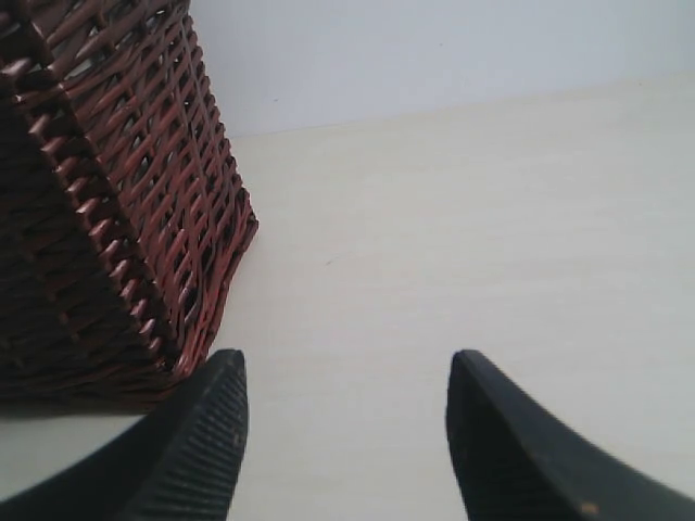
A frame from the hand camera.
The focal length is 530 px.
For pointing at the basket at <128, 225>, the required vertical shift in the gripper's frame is down.
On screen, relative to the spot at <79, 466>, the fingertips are higher.
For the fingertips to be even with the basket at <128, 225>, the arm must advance 184 millimeters.
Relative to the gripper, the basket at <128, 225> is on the left.
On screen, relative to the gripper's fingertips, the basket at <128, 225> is higher.
